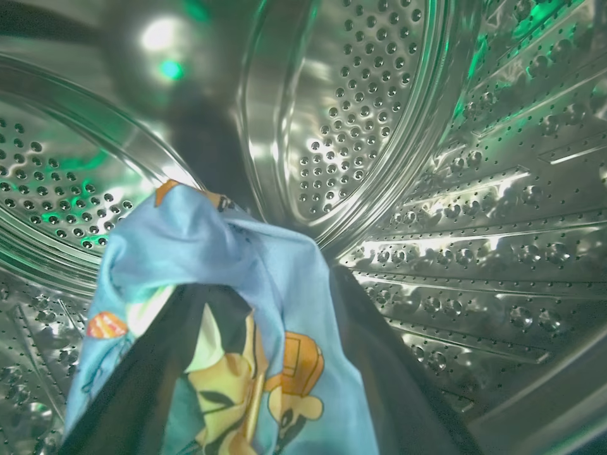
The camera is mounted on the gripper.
Compared with the perforated steel drum near x=366, y=114, is the spot at x=119, y=149 closer to the camera?
Yes.
Now find how far the perforated steel drum near x=366, y=114 is from the spot at x=531, y=21.
14.4 cm.
I need to know which of the spot at x=531, y=21 and the spot at x=317, y=215 is farther from the camera.
The spot at x=317, y=215.
What's the distance from my viewpoint to the spot at x=449, y=145?
30.6 cm.
Estimate the camera's range to the spot at x=67, y=191.
28.8 cm.
